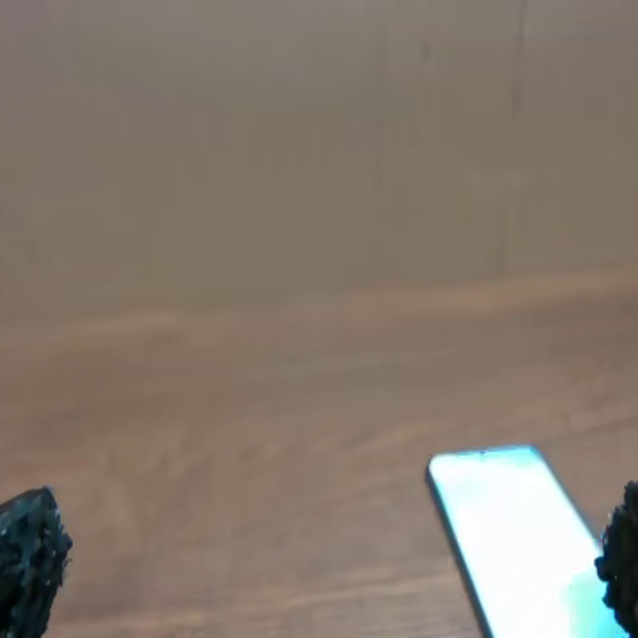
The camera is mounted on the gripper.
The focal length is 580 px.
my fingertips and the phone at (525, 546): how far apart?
Distance is 25.4 cm.

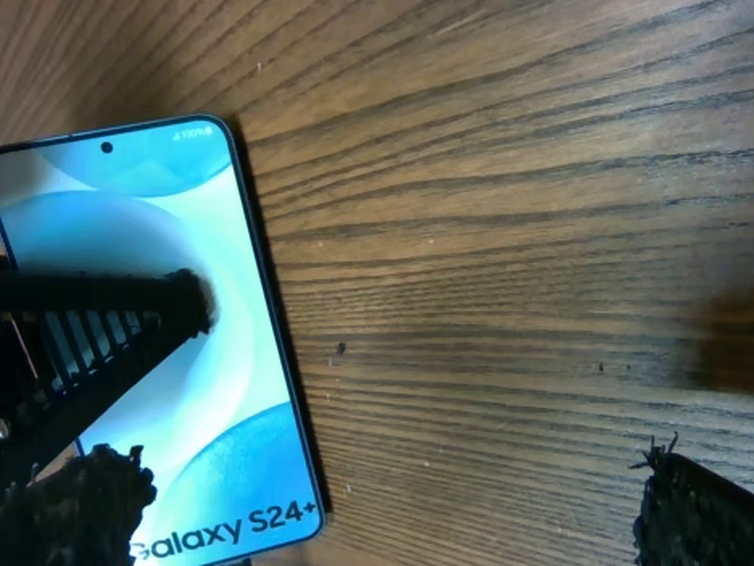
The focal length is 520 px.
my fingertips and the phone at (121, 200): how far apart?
Distance is 13.0 cm.

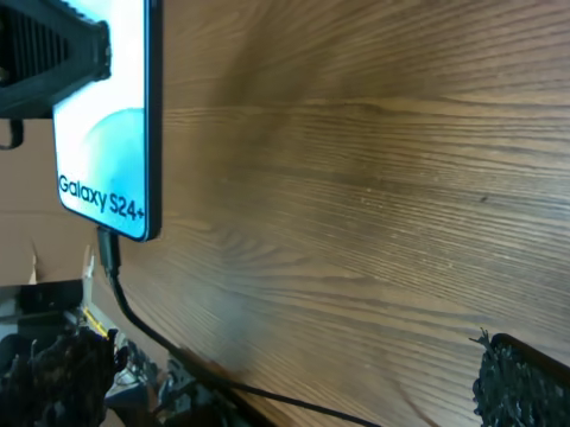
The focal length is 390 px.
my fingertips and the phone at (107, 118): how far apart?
Distance is 12.7 cm.

